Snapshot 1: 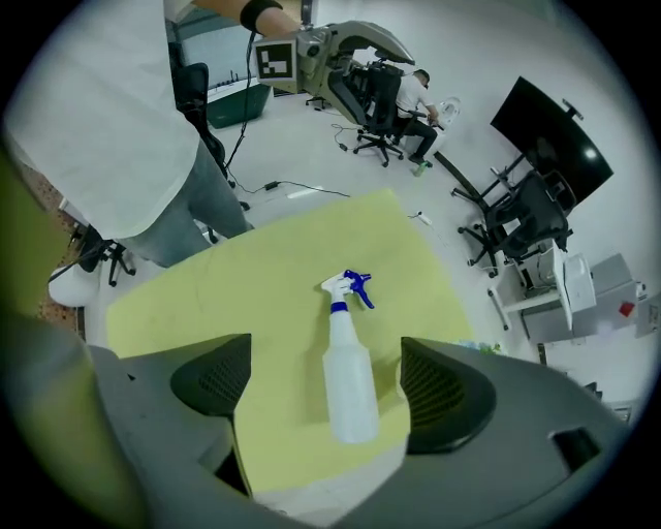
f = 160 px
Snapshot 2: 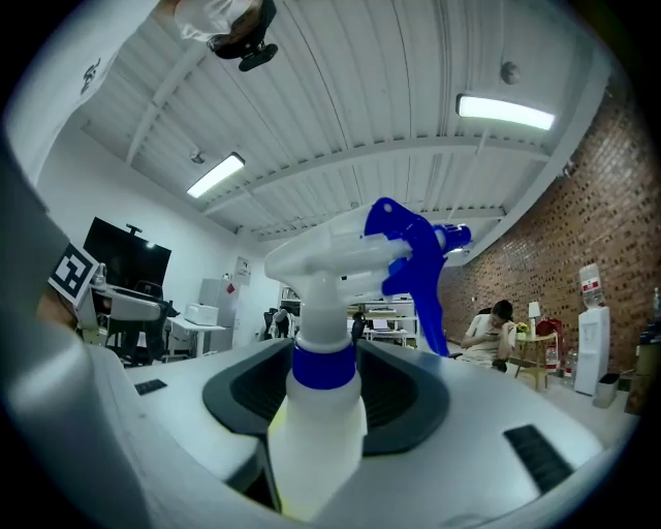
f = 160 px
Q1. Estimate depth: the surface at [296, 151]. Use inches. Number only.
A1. 64.2

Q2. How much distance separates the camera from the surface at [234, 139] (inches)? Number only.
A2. 55.7

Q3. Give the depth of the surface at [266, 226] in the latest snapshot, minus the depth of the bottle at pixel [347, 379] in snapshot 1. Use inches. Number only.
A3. 122.8

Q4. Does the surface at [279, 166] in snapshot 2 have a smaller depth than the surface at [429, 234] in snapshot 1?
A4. No

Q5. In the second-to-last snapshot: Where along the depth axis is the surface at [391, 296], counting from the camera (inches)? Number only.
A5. 13.0

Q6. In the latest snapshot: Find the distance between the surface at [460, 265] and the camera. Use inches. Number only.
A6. 141.7

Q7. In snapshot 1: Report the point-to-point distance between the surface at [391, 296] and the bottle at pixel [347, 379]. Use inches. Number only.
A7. 7.9

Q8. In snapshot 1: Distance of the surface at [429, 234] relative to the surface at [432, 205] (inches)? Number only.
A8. 16.7

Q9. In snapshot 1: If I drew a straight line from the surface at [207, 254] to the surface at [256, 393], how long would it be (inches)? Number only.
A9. 12.5

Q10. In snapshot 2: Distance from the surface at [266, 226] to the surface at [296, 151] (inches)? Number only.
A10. 79.3

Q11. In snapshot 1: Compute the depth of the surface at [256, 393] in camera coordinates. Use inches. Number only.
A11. 9.1

